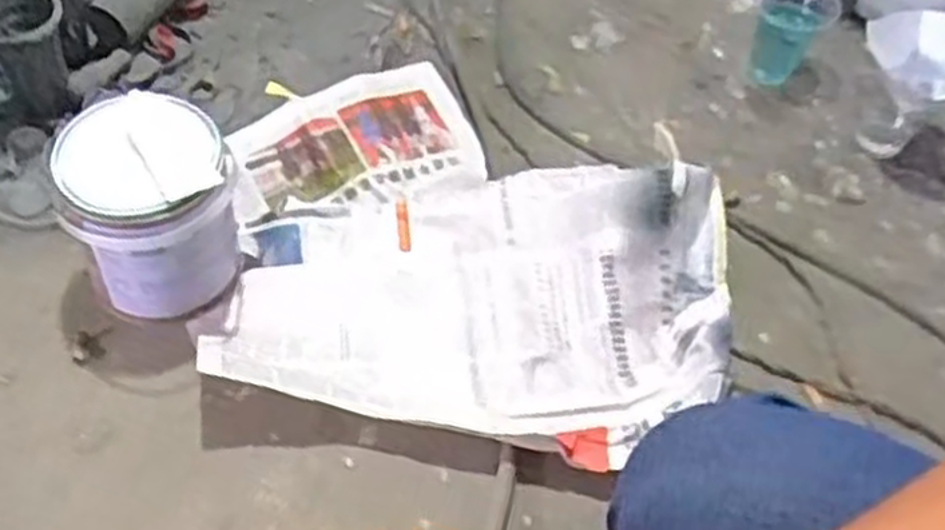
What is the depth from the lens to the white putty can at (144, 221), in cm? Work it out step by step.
Edges: (144, 91), (144, 321)
Real size across the view ≈ 22.0 cm
Apparent size = 321 − 91 = 230 px
Focal length ≈ 1000 px
Depth = focal length × real size / apparent size = 1000 × 22.0 / 230 = 95.7 cm
